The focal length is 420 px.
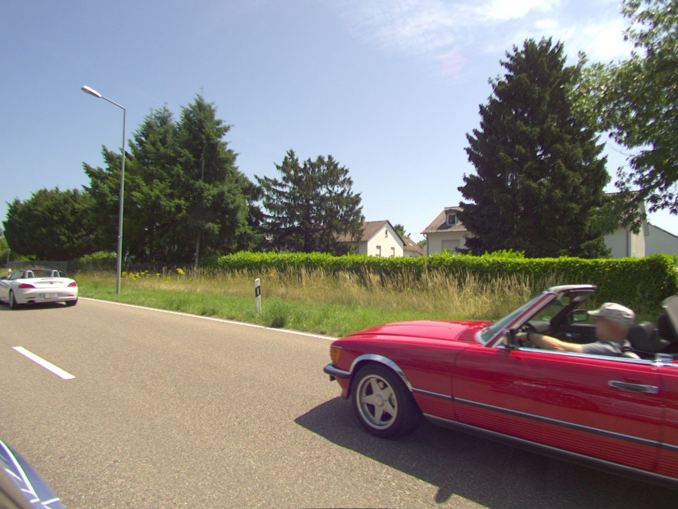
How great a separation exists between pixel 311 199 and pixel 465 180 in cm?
2623

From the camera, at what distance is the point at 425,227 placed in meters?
51.7

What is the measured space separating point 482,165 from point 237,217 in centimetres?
1792

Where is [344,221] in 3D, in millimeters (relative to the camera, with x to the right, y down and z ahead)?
(634, -3673, 48657)

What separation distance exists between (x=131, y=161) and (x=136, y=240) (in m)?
8.60

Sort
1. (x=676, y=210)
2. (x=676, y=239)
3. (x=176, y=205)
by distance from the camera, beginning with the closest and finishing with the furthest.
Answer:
(x=676, y=210)
(x=176, y=205)
(x=676, y=239)

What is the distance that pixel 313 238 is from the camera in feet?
152

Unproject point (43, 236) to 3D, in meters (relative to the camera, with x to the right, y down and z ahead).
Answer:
(-35.51, -2.11, 51.92)

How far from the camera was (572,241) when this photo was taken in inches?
874

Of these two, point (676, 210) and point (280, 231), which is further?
point (280, 231)

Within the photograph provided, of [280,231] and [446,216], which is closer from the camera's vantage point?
[280,231]

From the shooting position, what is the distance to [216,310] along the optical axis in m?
12.0

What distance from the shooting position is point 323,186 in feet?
160

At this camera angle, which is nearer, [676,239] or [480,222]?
[480,222]

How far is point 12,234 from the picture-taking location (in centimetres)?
5755

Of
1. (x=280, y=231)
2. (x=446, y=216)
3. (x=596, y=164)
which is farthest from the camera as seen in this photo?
(x=446, y=216)

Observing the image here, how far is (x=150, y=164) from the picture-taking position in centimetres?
3953

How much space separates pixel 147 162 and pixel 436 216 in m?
33.4

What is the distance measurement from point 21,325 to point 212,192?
2270 centimetres

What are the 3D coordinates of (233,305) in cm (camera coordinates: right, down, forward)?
(-327, 155, 1326)

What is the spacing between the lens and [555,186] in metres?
24.8

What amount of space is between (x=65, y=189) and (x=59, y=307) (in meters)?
49.2

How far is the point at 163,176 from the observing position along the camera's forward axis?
33165mm
